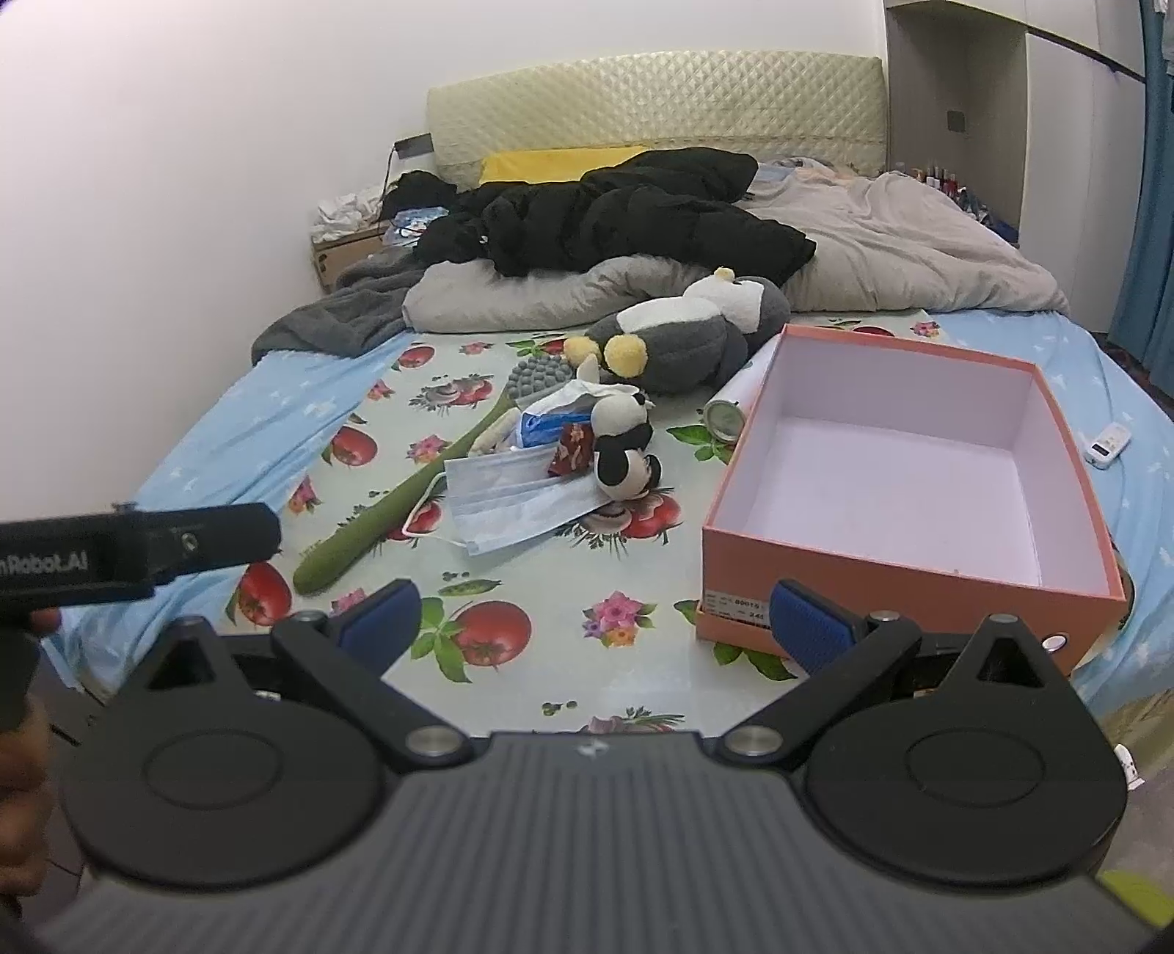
the small black-and-white plush located at (625, 472) depth (cm):
50.0
object width the small black-and-white plush located at (625, 472) (cm):
5.7
which farther the orange box or the black jacket:
black jacket
the small black-and-white plush located at (625, 472) max extent (cm):
10.7
